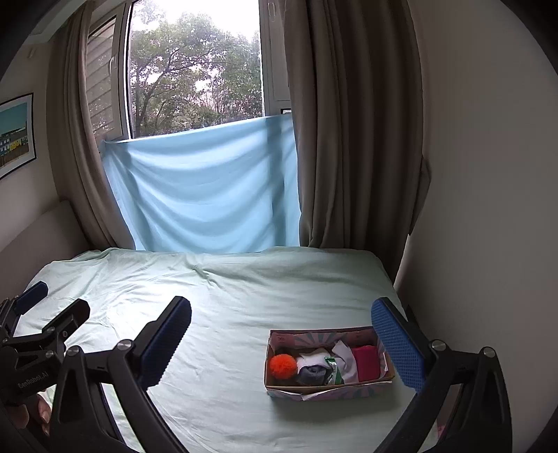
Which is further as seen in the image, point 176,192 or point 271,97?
point 176,192

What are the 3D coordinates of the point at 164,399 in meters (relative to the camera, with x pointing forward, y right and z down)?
(0.425, -0.337, 0.473)

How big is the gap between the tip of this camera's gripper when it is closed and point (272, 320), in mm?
610

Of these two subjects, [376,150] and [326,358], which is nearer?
[326,358]

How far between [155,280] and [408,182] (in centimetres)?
122.8

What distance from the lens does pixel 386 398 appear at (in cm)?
40.2

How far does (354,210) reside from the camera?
938mm

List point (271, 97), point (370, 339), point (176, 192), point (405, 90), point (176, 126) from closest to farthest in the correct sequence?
point (370, 339) < point (405, 90) < point (271, 97) < point (176, 126) < point (176, 192)

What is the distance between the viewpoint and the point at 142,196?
3.718 ft

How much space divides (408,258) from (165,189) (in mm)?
1361

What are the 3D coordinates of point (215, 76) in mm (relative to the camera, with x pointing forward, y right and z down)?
(819, -325, -825)

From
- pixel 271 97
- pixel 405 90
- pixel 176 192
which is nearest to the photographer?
pixel 405 90

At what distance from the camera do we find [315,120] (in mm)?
700

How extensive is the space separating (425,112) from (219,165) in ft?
3.31

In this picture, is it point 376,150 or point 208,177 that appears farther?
point 208,177

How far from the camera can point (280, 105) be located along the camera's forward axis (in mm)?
881

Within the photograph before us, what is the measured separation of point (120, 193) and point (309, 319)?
135.9 cm

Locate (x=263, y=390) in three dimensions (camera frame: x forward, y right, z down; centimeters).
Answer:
(48.2, -4.2, 41.7)

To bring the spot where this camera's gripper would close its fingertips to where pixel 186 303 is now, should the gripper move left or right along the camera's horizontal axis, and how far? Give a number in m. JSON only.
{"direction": "left", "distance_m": 0.051}

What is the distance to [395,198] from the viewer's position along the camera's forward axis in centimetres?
86.2

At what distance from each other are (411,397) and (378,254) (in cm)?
75.9

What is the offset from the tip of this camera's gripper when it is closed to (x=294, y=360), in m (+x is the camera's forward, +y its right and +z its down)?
(0.362, 0.038, 0.280)

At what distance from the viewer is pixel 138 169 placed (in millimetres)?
1040

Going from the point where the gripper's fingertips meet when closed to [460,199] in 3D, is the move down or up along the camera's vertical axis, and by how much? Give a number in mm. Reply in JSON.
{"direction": "up", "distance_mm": 168}

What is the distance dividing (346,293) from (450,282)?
410 mm

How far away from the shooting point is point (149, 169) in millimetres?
1043

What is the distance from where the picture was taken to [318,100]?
0.65 m
